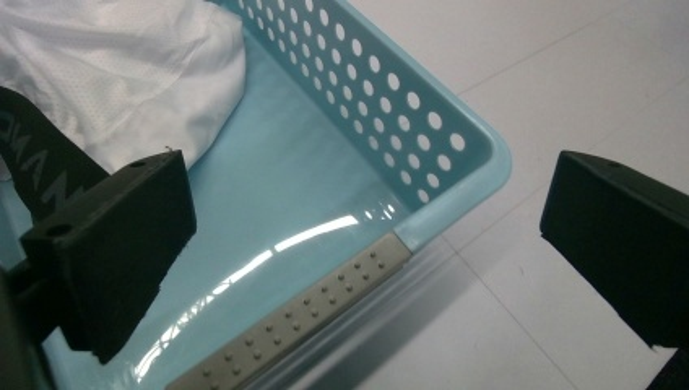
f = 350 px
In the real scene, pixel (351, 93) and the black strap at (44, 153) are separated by 6.1 inches, point to point.
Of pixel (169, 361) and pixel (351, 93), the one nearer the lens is pixel (169, 361).
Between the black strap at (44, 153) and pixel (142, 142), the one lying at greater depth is pixel (142, 142).
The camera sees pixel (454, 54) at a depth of 11.6 inches.
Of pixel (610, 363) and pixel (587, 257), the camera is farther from pixel (610, 363).
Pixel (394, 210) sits 8.4 inches from the camera.
